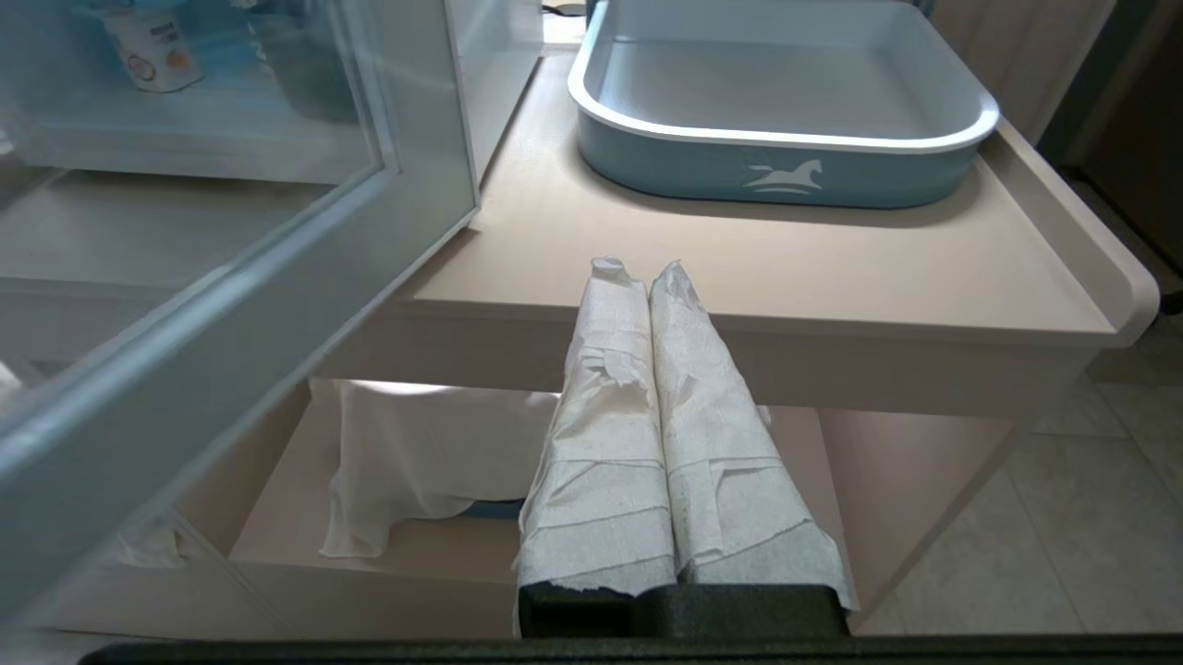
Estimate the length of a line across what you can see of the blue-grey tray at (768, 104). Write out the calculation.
Physical size ≈ 33.8 cm
Opposite edges: (576, 104), (996, 104)
Size in pixels = 996 − 576 = 420 px
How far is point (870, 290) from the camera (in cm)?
41.2
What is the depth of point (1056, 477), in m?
1.306
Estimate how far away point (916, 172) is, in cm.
45.3
